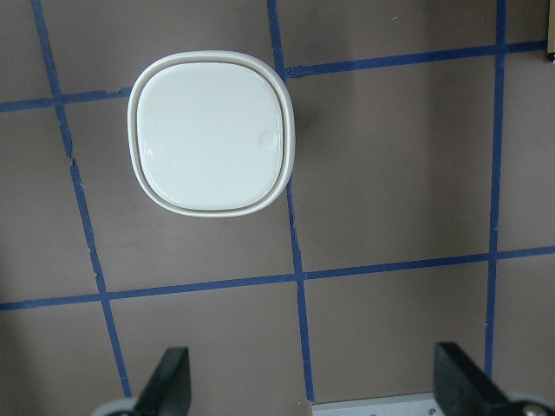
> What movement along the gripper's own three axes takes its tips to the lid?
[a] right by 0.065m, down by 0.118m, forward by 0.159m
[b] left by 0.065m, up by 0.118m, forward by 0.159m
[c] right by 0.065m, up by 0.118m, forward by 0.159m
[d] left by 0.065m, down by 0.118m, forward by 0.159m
[b] left by 0.065m, up by 0.118m, forward by 0.159m
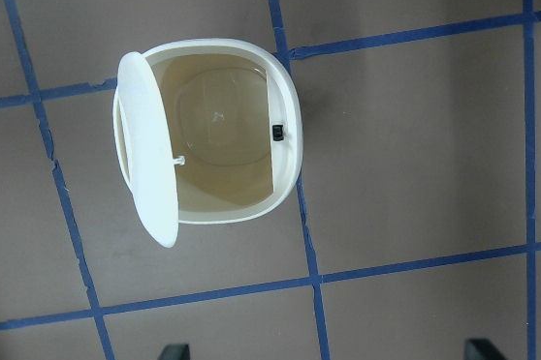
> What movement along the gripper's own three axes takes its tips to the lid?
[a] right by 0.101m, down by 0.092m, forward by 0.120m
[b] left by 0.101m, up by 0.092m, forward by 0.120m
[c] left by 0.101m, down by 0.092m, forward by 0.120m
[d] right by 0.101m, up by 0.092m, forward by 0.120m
[b] left by 0.101m, up by 0.092m, forward by 0.120m
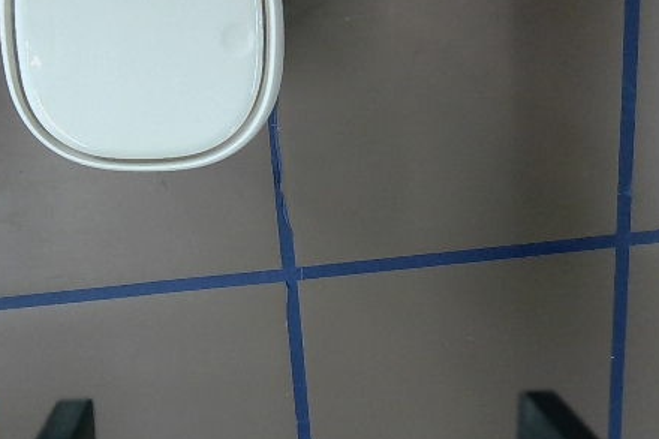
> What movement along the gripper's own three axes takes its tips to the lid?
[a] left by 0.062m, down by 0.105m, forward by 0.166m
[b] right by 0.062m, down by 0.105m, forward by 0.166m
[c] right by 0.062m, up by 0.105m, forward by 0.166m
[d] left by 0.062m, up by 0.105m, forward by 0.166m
[d] left by 0.062m, up by 0.105m, forward by 0.166m
